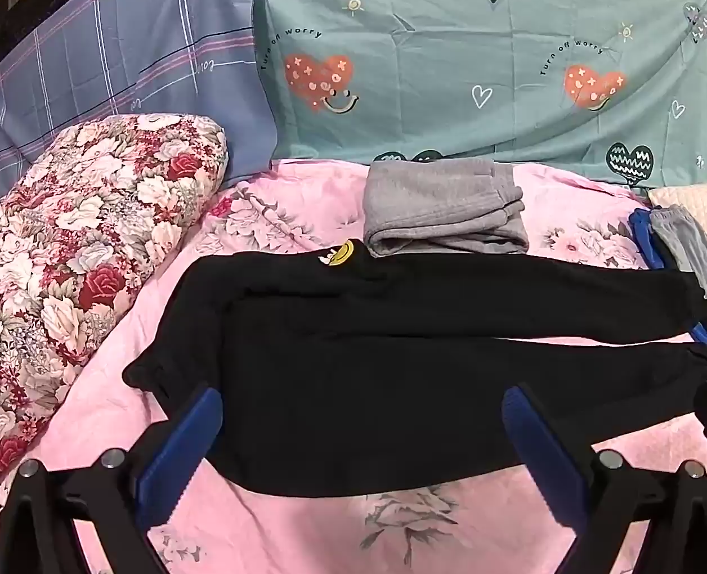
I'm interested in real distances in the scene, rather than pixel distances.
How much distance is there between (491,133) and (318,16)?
0.420 m

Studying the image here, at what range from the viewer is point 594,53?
46.0cm

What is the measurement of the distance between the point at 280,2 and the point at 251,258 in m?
0.530

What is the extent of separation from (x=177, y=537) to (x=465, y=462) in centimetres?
23.7

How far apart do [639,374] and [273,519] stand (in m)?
0.394

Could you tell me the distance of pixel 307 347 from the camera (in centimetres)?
35.1

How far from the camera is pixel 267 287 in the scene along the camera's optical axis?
0.407 m

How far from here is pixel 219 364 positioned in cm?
33.7

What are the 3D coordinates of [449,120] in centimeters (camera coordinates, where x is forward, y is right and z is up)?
(62.6, 19.4, 34.0)

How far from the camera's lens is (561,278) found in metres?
0.401

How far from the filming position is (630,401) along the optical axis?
0.810ft

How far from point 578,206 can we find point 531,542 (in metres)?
0.594

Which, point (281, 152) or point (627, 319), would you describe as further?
point (281, 152)

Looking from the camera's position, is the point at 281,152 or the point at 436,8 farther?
the point at 281,152

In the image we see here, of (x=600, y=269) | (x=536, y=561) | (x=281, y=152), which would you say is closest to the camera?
(x=536, y=561)

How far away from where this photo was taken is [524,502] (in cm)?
20.5

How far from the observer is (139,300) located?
429 mm

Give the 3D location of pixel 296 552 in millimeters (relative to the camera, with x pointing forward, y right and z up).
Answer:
(188, -41, -187)

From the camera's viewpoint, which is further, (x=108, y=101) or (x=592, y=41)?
(x=108, y=101)

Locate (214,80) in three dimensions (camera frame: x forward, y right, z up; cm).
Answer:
(59.4, -29.5, 43.7)

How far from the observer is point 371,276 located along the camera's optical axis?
1.376 feet

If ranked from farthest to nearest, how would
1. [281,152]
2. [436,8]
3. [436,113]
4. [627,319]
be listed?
[281,152] > [436,113] > [436,8] > [627,319]

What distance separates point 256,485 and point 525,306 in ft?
1.123
